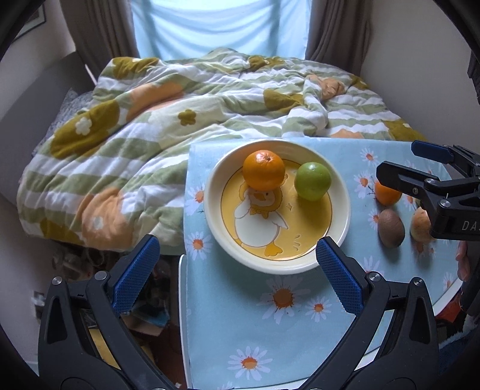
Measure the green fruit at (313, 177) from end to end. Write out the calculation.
True size ≈ 5.2 cm
Edges: (307, 200), (318, 162)
Size in pixels = √((318 − 307)² + (200 − 162)²) = 40 px
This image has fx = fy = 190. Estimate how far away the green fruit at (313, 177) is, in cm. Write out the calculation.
Depth = focal length × true size / size in pixels = 190 × 5.2 / 40 = 24.7 cm
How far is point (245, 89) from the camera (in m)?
0.69
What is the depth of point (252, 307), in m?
0.19
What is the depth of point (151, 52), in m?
1.06
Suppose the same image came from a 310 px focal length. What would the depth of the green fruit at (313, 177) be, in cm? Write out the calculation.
Depth = focal length × true size / size in pixels = 310 × 5.2 / 40 = 40.3 cm
